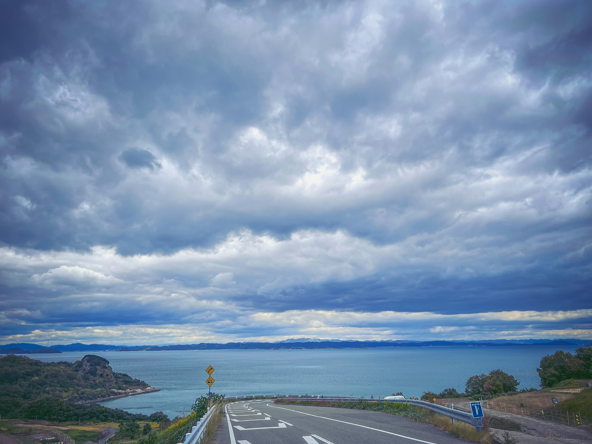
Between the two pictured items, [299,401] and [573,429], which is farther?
[299,401]

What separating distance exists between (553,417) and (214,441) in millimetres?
26806

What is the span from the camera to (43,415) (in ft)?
194

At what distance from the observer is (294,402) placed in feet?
111

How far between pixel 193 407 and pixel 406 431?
13194 millimetres

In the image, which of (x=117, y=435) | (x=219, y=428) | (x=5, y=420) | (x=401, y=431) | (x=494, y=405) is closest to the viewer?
(x=401, y=431)

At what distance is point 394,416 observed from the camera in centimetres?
1552

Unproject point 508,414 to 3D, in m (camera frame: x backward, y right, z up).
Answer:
(-23.41, 14.04, -12.69)

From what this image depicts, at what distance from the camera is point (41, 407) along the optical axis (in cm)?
6184

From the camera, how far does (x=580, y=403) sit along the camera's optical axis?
26.8m

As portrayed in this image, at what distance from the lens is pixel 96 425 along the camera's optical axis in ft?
179

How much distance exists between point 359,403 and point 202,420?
52.2 feet

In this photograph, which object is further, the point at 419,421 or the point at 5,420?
the point at 5,420

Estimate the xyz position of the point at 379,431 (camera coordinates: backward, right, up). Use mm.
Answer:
(-10664, 2519, -6321)

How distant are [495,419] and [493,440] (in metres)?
10.9

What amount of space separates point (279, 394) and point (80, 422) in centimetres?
3755

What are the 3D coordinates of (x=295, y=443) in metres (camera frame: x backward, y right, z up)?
(-8.93, 0.00, -5.59)

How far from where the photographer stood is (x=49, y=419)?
5731 centimetres

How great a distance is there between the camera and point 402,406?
703 inches

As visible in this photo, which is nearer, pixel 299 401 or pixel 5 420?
pixel 299 401

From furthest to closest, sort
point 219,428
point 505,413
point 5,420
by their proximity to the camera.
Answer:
1. point 5,420
2. point 505,413
3. point 219,428

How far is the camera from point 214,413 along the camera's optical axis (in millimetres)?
14836

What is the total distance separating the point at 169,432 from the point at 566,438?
47.3ft
